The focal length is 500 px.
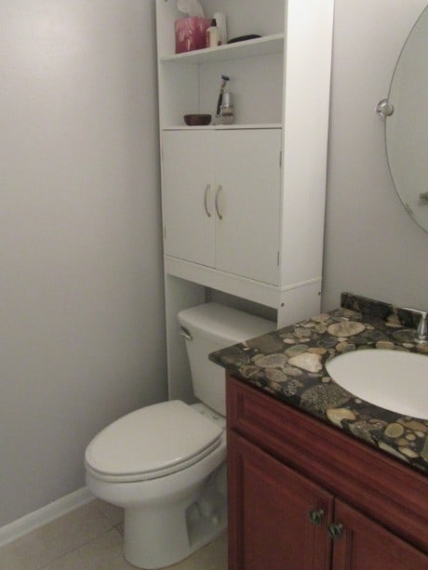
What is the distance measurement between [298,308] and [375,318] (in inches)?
9.8

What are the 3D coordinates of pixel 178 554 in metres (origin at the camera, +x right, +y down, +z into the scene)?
(-0.13, 0.95, 1.79)

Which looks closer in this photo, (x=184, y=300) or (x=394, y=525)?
(x=394, y=525)

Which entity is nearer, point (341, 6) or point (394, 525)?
point (394, 525)

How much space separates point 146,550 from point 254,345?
90 centimetres

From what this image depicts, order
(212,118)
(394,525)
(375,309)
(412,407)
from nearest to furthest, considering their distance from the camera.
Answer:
1. (394,525)
2. (412,407)
3. (375,309)
4. (212,118)

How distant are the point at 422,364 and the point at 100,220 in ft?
3.99

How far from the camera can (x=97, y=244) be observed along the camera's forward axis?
188cm

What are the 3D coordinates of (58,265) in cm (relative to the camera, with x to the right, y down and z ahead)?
(-56, -7, 180)

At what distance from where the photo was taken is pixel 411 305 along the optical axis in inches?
58.6

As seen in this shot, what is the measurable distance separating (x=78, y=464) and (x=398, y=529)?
1396mm

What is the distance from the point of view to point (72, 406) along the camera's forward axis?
6.44ft

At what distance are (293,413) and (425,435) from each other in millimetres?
297

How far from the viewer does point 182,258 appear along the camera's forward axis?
1951mm

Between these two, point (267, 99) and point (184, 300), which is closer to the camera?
point (267, 99)

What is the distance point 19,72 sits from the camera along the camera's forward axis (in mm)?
1571

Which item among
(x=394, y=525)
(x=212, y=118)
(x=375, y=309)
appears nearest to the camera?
(x=394, y=525)

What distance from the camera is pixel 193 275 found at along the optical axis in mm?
1924

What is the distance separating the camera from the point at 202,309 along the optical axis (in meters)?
2.04

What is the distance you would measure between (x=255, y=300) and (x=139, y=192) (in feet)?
2.18

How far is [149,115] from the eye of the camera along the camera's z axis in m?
1.92

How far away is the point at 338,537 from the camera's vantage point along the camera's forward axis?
1.13 m

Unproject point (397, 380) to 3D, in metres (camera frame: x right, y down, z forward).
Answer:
(0.49, 0.26, 1.33)
